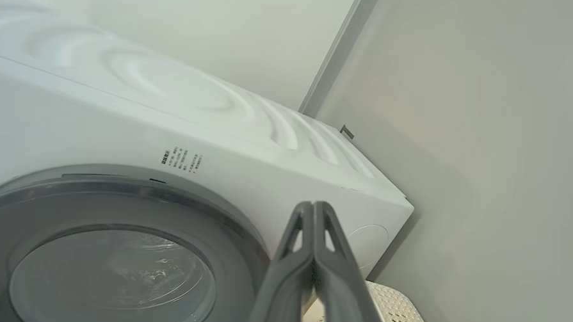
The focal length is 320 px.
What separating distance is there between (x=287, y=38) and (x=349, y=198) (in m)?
0.66

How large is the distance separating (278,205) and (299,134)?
0.19 m

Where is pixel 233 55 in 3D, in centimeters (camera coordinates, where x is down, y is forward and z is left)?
(-30.9, 98.8, 15.7)

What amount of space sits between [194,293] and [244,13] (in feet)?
2.53

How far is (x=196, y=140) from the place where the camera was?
0.43 m

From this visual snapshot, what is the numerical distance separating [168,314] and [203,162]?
329 mm

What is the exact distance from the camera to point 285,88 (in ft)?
3.45

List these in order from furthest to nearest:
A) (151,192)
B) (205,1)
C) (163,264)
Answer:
(205,1) → (163,264) → (151,192)

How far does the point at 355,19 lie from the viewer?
100.6 cm

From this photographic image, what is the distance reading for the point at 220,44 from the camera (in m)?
0.97

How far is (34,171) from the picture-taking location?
406 mm

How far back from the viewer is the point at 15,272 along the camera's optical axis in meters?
0.43

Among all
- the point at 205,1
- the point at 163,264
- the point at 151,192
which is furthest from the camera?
the point at 205,1

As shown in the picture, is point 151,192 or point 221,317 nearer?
point 151,192

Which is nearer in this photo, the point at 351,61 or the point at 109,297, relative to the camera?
the point at 109,297

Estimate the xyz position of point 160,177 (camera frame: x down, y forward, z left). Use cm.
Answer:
(2.3, 43.1, 17.1)

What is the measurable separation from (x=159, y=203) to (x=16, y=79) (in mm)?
204

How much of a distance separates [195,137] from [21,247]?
27.8cm

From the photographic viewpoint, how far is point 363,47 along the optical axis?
3.408 feet

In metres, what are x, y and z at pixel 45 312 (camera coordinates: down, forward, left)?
(0.249, 0.493, 0.403)

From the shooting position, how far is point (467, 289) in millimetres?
456

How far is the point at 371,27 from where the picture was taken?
3.399 ft

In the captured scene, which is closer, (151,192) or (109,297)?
(151,192)
